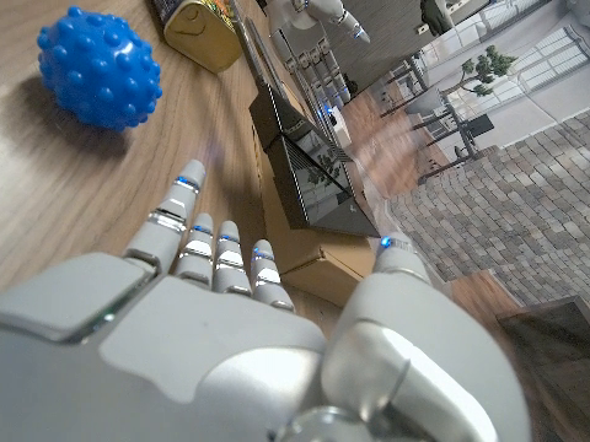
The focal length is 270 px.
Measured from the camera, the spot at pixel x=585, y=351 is 419mm away.
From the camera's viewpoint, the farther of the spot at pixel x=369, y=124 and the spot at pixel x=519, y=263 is the spot at pixel x=369, y=124.
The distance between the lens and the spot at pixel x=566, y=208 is 537mm.
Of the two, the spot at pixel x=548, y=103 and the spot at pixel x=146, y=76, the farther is the spot at pixel x=548, y=103.
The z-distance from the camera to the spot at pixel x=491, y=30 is 906mm.
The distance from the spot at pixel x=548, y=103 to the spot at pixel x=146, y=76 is 901mm.
